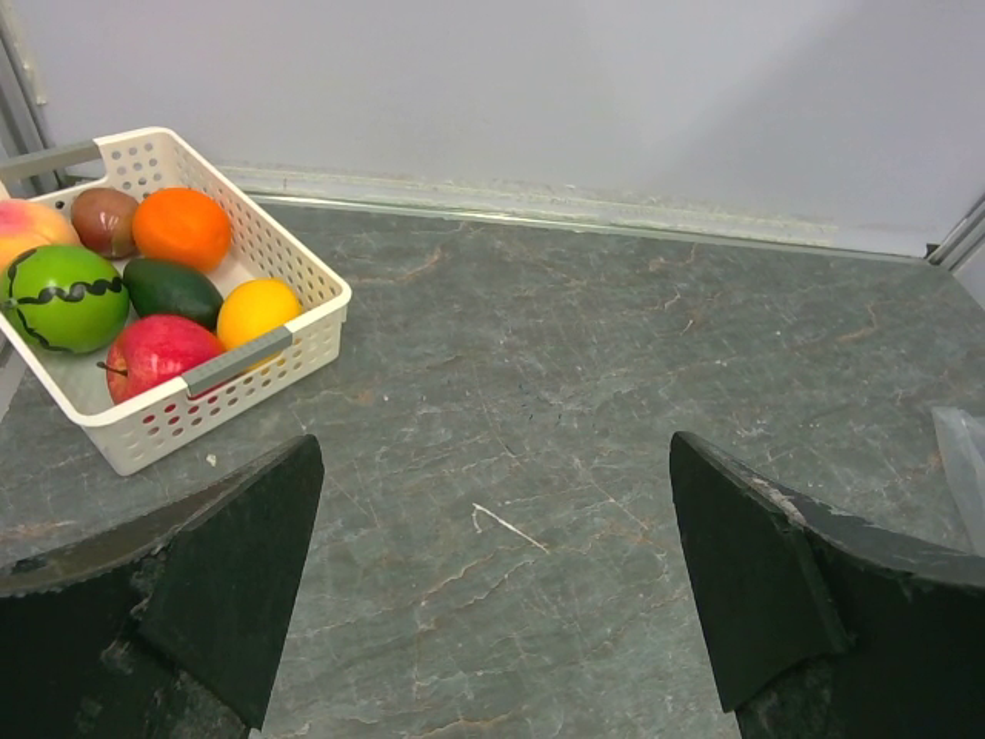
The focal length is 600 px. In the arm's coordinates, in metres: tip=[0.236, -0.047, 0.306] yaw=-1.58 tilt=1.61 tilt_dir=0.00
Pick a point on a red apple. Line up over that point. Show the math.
Red apple: at (159, 347)
Where the gripper would land: (403, 718)
Error right in the image: about -0.198 m
Error up in the image: about 0.206 m
Image right, in the arm's axes = (cos(yaw), sin(yaw)) = (cos(-1.58), sin(-1.58)) = (-0.009, -1.000)
Image up, in the arm's axes = (-sin(yaw), cos(yaw)) = (1.000, -0.009)
Move = error right * image right + error up * image up = -0.198 * (-0.009, -1.000) + 0.206 * (1.000, -0.009) = (0.208, 0.196) m
Goal = tip + move = (0.236, -0.047) + (0.208, 0.196) = (0.444, 0.149) m
Distance to move = sqrt(0.208^2 + 0.196^2) = 0.286 m
Lined up before moving (within 0.02 m)? 0.286 >= 0.02, so no
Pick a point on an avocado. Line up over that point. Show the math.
Avocado: at (162, 285)
Where the gripper would land: (403, 718)
Error right in the image: about -0.228 m
Error up in the image: about 0.286 m
Image right, in the arm's axes = (cos(yaw), sin(yaw)) = (cos(-1.58), sin(-1.58)) = (-0.009, -1.000)
Image up, in the arm's axes = (-sin(yaw), cos(yaw)) = (1.000, -0.009)
Move = error right * image right + error up * image up = -0.228 * (-0.009, -1.000) + 0.286 * (1.000, -0.009) = (0.288, 0.225) m
Goal = tip + move = (0.236, -0.047) + (0.288, 0.225) = (0.524, 0.178) m
Distance to move = sqrt(0.288^2 + 0.225^2) = 0.365 m
Lined up before moving (within 0.02 m)? 0.365 >= 0.02, so no
